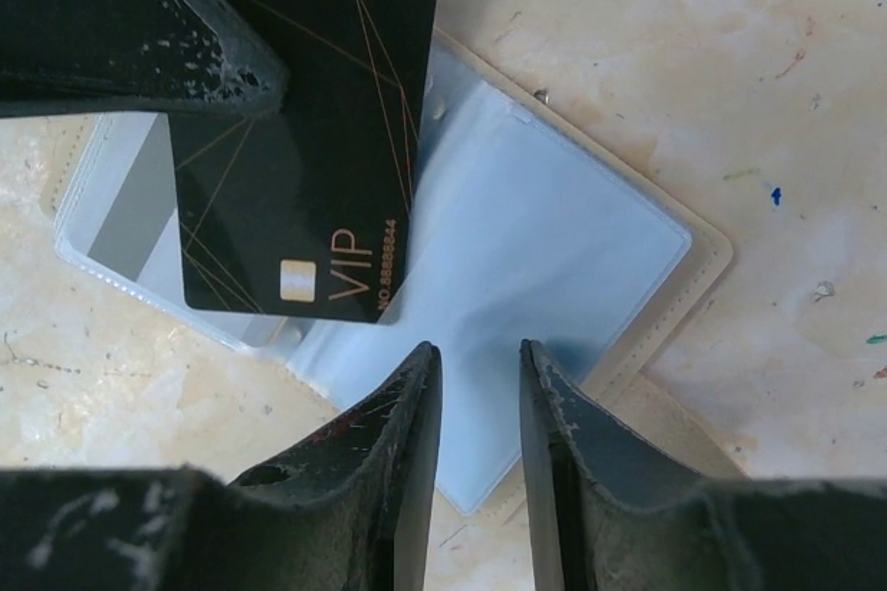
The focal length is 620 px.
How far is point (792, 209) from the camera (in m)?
0.145
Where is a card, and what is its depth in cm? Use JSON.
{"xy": [295, 184], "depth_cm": 14.7}
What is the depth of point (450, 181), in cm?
15.3
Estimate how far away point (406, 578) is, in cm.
9.3
